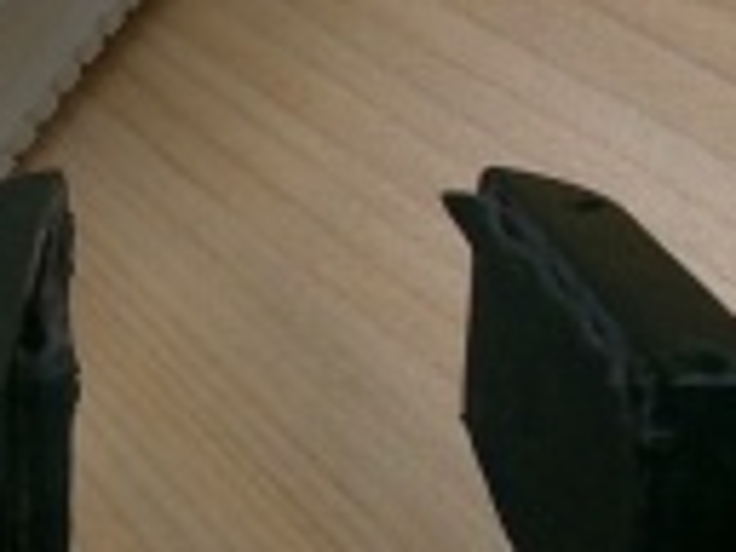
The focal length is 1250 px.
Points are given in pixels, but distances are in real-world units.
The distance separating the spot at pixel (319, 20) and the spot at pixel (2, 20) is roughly 6.3 centimetres.
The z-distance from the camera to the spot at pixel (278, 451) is 16.6 centimetres.
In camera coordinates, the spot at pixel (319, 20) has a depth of 18.7 centimetres.
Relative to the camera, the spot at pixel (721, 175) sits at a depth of 18.1 centimetres.
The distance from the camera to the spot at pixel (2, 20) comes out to 13.5 centimetres.
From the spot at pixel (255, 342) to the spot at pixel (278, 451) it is 1.5 centimetres.
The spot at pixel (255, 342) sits 17.1 centimetres from the camera.
